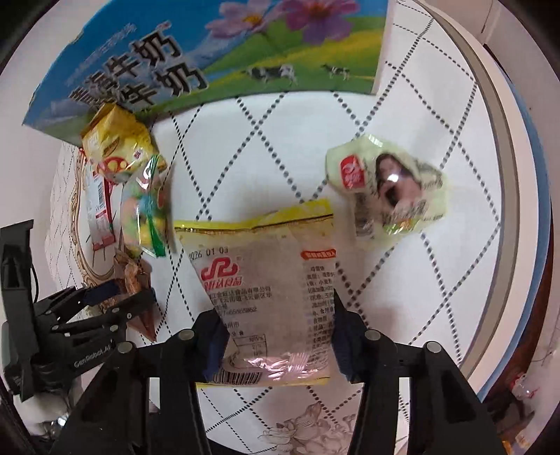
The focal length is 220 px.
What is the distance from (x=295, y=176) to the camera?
0.414 ft

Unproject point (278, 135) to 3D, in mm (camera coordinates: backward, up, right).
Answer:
(-129, 66, -1)

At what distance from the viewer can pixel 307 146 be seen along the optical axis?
124 millimetres

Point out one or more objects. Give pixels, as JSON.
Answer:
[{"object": "pale green wrapped snack", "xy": [389, 186]}]

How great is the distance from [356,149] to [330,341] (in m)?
0.104

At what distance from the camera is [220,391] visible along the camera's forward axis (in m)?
0.157

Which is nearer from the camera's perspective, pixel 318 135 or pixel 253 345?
pixel 253 345

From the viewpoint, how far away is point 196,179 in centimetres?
14.5

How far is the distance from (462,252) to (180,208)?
7.76 inches

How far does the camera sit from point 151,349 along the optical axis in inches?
2.65

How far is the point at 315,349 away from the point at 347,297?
0.041 m

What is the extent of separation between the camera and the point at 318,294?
93mm

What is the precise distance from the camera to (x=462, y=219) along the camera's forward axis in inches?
3.95

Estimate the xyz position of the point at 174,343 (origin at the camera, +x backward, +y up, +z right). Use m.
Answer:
(-0.067, -0.039, -0.038)

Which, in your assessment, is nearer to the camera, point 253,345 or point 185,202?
point 253,345

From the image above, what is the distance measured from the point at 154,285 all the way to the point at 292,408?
16.4cm

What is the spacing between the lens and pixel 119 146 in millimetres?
149

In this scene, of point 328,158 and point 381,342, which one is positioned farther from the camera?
point 328,158
